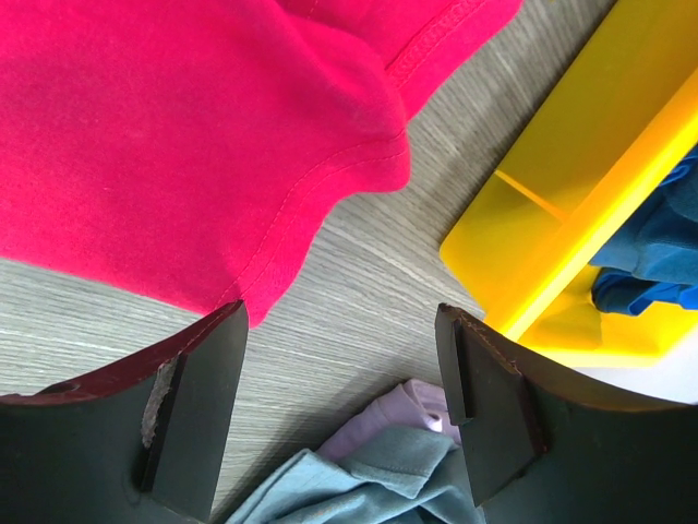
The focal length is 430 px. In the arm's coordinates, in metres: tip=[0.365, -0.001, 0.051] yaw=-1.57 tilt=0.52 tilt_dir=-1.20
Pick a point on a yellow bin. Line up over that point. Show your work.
Yellow bin: at (616, 124)
Spot straight below the gripper: (302, 255)
Error right in the image: about 0.106 m
Error up in the image: about 0.050 m
Image right, in the arm's axes = (cos(yaw), sin(yaw)) = (cos(-1.57), sin(-1.57)) = (0.001, -1.000)
Image up, in the arm's axes = (-sin(yaw), cos(yaw)) = (1.000, 0.001)
Move = error right * image right + error up * image up = 0.106 * (0.001, -1.000) + 0.050 * (1.000, 0.001) = (0.050, -0.106) m
New position = tip + move = (0.365, -0.001) + (0.050, -0.106) = (0.415, -0.107) m
Distance to move = sqrt(0.050^2 + (-0.106)^2) = 0.117 m
Already lined up (within 0.02 m)? 0.117 >= 0.02, so no
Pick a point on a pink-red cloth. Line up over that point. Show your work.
Pink-red cloth: at (185, 139)
Spot straight below the gripper: (302, 255)
Error right in the image: about -0.034 m
Error up in the image: about 0.058 m
Image right, in the arm's axes = (cos(yaw), sin(yaw)) = (cos(-1.57), sin(-1.57)) = (0.001, -1.000)
Image up, in the arm's axes = (-sin(yaw), cos(yaw)) = (1.000, 0.001)
Move = error right * image right + error up * image up = -0.034 * (0.001, -1.000) + 0.058 * (1.000, 0.001) = (0.058, 0.034) m
New position = tip + move = (0.365, -0.001) + (0.058, 0.034) = (0.423, 0.033) m
Distance to move = sqrt(0.058^2 + 0.034^2) = 0.067 m
Already lined up (within 0.02 m)? 0.067 >= 0.02, so no
